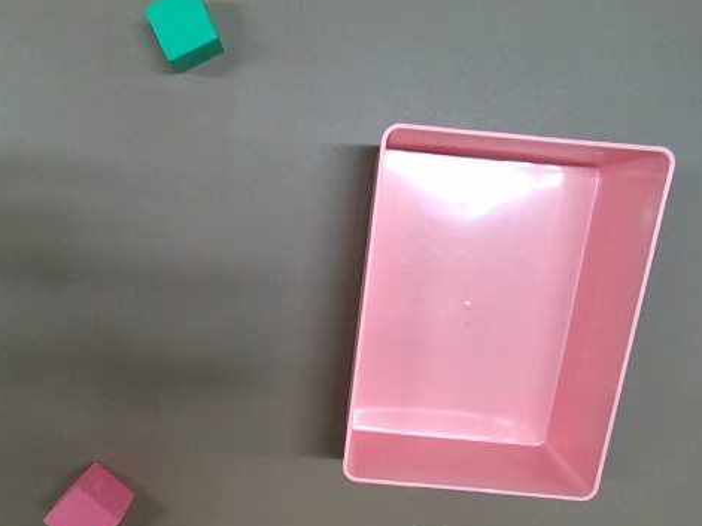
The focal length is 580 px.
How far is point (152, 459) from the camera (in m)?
0.657
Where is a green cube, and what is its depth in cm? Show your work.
Pixel: (181, 21)
Edges: (159, 41), (209, 16)
Apparent span = √((209 − 159)² + (41 − 16)²) = 56 px
Physical span ≈ 4.8 cm
Depth = focal length × physical span ÷ apparent span = 580 × 4.8 ÷ 56 = 49.7 cm
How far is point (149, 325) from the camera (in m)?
0.619
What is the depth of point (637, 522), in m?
0.653
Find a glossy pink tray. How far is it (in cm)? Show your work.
Pixel: (511, 243)
Edges: (486, 490), (529, 136)
Apparent span = √((529 − 486)² + (490 − 136)²) = 357 px
Physical span ≈ 32.5 cm
Depth = focal length × physical span ÷ apparent span = 580 × 32.5 ÷ 357 = 52.8 cm
